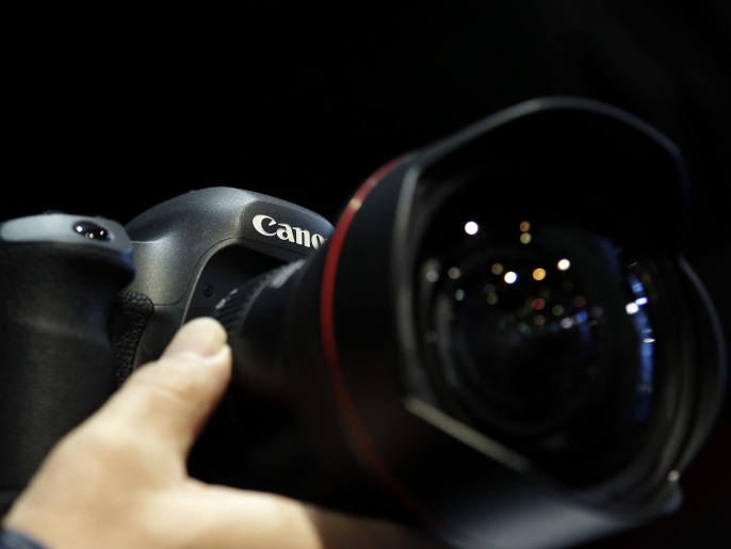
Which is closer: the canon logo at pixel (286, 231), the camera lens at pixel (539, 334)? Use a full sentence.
Comparing the canon logo at pixel (286, 231) and the camera lens at pixel (539, 334), the smaller distance from the camera belongs to the camera lens.
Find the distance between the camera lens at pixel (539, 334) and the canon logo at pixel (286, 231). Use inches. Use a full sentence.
A string stretched from the camera lens at pixel (539, 334) to the canon logo at pixel (286, 231) would measure 5.6 in.
